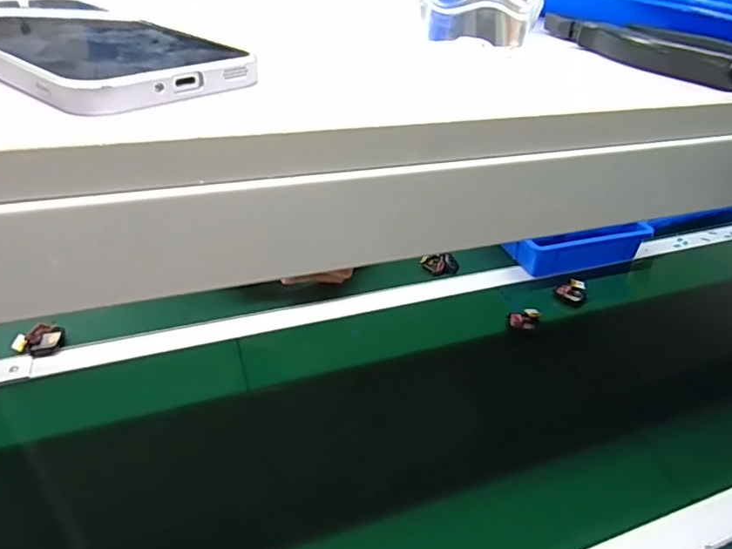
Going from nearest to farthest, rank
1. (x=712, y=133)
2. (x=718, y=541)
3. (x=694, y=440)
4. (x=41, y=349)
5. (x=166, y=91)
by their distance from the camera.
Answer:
1. (x=166, y=91)
2. (x=712, y=133)
3. (x=718, y=541)
4. (x=694, y=440)
5. (x=41, y=349)

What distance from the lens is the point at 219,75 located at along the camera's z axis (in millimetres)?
204

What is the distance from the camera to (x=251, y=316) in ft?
2.443

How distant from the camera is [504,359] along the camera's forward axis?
689 mm

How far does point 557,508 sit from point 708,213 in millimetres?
796

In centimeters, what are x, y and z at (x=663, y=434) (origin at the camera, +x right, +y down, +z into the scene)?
(35.4, 19.0, 60.1)

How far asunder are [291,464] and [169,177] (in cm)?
52.6

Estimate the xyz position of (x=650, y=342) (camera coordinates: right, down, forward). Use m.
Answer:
(0.400, 0.096, 0.712)

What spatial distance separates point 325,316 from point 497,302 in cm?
26.1

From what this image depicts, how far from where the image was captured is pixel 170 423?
0.604 meters

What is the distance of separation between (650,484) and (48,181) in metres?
0.612

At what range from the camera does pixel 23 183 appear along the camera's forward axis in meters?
0.159

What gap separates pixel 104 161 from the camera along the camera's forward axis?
0.535ft

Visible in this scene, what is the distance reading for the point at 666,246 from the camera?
955 millimetres

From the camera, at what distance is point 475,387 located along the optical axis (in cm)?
67.0

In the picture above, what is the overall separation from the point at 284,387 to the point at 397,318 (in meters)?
0.193

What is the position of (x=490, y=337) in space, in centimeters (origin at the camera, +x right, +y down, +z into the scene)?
(17.6, 8.9, 72.7)

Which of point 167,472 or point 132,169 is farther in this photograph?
point 167,472

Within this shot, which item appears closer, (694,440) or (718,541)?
(718,541)

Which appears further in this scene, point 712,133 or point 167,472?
point 167,472

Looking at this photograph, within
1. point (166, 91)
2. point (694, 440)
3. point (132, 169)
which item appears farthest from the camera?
point (694, 440)

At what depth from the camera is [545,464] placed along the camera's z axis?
0.576 metres
